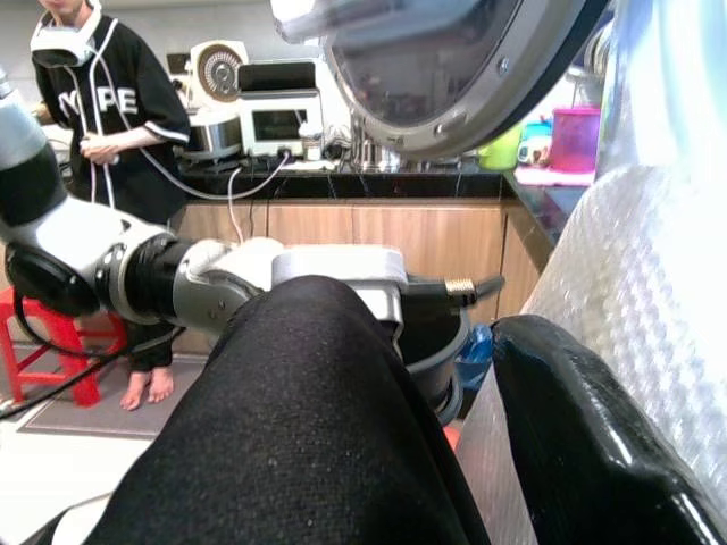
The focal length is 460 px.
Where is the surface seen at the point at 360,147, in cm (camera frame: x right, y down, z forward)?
(-0.7, -35.5, 131.7)

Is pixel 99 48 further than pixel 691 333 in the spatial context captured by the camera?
Yes

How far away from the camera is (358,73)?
48.6cm

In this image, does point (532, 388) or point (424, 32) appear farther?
point (424, 32)

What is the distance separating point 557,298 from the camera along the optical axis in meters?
0.297

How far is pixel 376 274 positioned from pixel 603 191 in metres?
0.138

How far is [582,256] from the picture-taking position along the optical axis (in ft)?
0.858

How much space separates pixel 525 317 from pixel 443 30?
328mm

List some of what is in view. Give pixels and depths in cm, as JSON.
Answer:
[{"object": "person", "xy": [97, 102], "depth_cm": 112.8}]

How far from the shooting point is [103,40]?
1.094m

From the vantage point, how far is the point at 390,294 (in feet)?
0.618

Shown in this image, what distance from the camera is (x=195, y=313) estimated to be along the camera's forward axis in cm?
26.5

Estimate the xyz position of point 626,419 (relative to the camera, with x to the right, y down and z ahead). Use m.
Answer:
(0.036, 0.020, 0.063)

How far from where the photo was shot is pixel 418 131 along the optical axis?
427mm

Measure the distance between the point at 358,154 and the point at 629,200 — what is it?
116.4cm

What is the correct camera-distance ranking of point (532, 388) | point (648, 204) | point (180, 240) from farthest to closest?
point (180, 240) → point (648, 204) → point (532, 388)

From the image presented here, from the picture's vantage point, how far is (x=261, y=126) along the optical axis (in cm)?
137.6

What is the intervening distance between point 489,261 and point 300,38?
0.966 meters
